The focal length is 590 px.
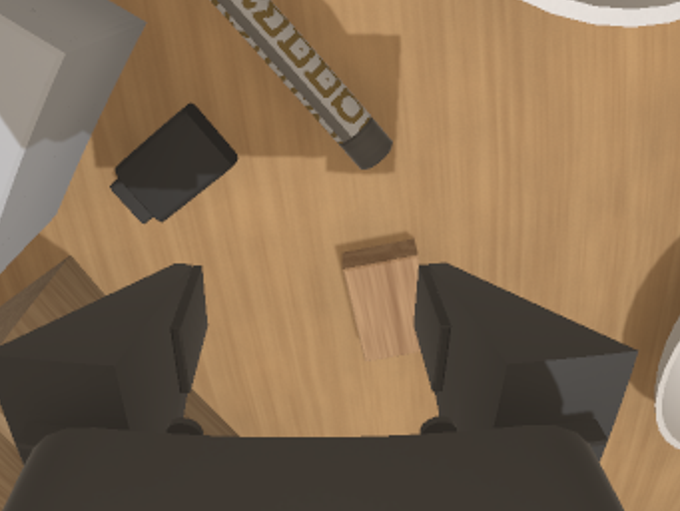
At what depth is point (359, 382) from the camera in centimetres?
24.0

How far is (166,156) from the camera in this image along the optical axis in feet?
0.59

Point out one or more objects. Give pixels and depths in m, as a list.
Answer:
- block (383, 298): 0.204 m
- plug (172, 166): 0.183 m
- marker (268, 30): 0.161 m

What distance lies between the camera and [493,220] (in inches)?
8.09

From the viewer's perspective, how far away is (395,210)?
20.3 cm

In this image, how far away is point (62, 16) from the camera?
13.2 cm

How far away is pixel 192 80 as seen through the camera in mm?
181

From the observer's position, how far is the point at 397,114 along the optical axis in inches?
7.37

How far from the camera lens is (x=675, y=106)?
0.608ft
